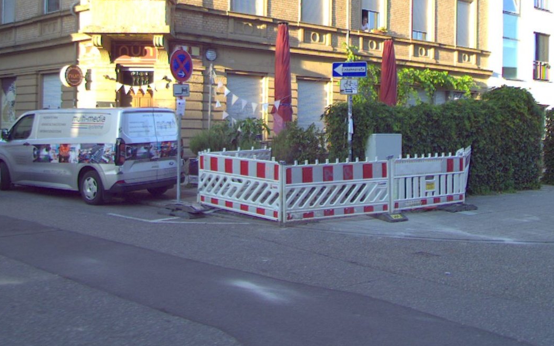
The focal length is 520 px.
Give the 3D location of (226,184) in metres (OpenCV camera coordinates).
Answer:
(-0.94, 0.21, 9.48)

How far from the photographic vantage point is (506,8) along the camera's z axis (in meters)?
25.6

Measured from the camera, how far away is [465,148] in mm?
12167

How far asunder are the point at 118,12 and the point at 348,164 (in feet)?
29.5

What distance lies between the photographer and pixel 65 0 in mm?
16369

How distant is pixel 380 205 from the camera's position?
946 cm

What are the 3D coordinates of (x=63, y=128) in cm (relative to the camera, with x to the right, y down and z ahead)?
(-451, -90, 1068)

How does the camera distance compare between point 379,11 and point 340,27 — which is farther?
point 379,11

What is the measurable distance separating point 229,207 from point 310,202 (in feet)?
5.05

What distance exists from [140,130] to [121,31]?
570 centimetres

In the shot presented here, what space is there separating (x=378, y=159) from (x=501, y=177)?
19.3ft

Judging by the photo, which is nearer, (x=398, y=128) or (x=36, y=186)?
(x=398, y=128)

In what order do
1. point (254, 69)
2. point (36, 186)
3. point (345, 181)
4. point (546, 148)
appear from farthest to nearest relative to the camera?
point (254, 69)
point (546, 148)
point (36, 186)
point (345, 181)

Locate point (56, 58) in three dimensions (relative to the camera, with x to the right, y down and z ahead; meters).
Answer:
(-7.46, -3.71, 16.86)

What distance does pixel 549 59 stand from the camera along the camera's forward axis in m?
27.7

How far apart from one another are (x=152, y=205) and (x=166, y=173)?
1266mm

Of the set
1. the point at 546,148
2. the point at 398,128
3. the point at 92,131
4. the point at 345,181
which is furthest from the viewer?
the point at 546,148

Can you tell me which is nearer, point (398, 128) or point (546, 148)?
point (398, 128)

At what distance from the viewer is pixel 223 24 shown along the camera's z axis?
656 inches

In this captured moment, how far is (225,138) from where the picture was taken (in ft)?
41.1

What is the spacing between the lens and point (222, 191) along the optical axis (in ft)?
31.4

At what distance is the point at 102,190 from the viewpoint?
1009cm

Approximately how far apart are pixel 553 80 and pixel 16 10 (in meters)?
26.2
